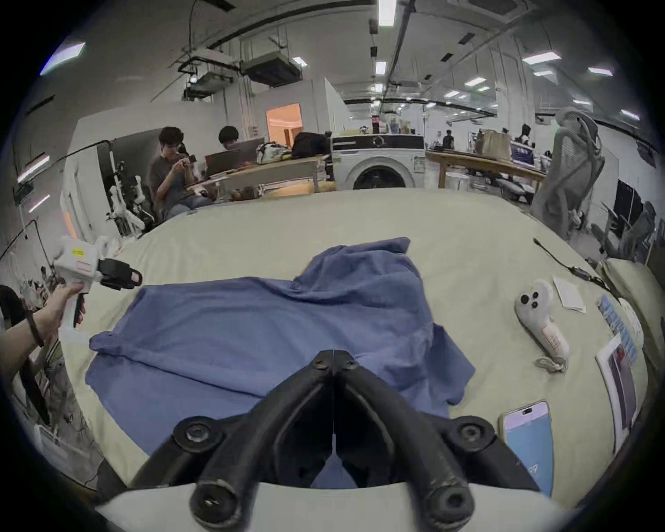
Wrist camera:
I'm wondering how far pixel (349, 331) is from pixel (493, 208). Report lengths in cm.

It's about 78.1 cm.

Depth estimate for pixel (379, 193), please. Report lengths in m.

It's 0.810 m away.

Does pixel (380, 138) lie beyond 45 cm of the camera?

Yes.

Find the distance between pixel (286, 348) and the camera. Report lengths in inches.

8.5 in from the camera.

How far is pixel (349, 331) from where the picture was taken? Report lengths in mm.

Pixel (349, 331) sits about 225 mm away.

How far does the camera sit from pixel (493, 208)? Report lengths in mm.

Maybe 589 mm.

